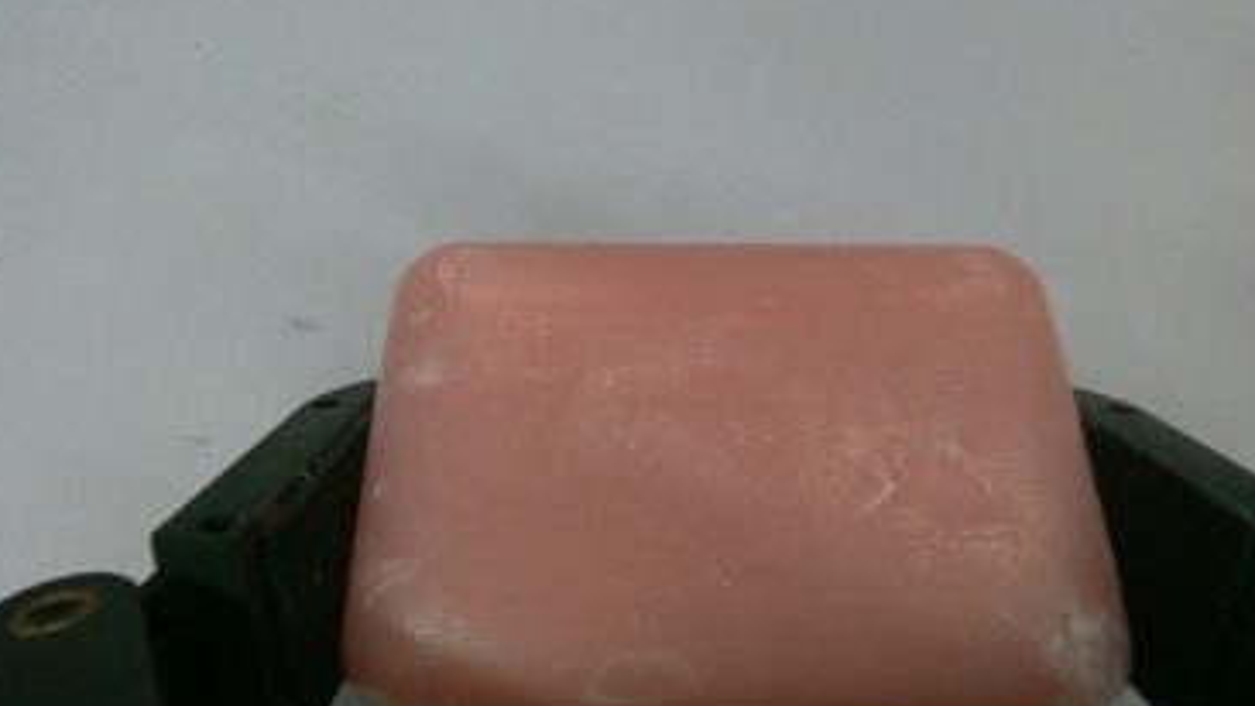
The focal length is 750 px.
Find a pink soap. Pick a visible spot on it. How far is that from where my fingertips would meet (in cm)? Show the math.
Where the fingertips would meet: at (705, 437), depth: about 11.2 cm
Pink soap: at (732, 512), depth: about 6.8 cm
Ahead = object depth - fingertip depth = 6.8 - 11.2 = -4.4 cm
Right of the fingertips: about -0.1 cm
Down from the fingertips: about 0.4 cm
Total distance = sqrt(ahead^2 + right^2 + down^2) = sqrt((-4.4)^2 + (-0.1)^2 + 0.4^2) = 4.4 cm
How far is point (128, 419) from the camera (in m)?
0.11
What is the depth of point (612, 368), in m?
0.07
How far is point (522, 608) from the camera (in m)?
0.07
